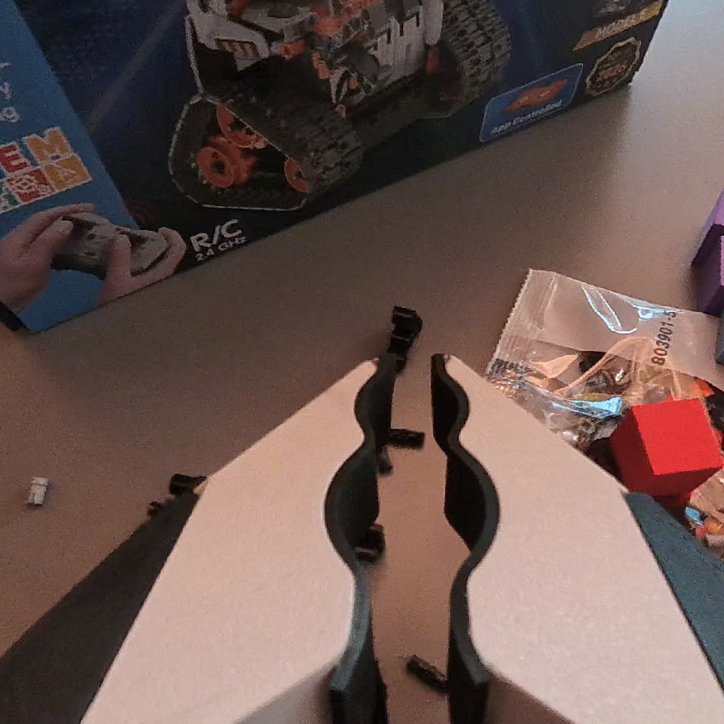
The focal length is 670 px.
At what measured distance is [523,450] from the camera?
101mm

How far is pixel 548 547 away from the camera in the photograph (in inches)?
3.22

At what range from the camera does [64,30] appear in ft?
0.665

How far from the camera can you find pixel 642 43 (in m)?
0.327

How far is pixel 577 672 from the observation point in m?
0.065

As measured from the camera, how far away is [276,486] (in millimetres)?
96

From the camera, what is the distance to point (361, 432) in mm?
107

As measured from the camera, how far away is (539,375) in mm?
256

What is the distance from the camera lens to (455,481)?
0.102 metres
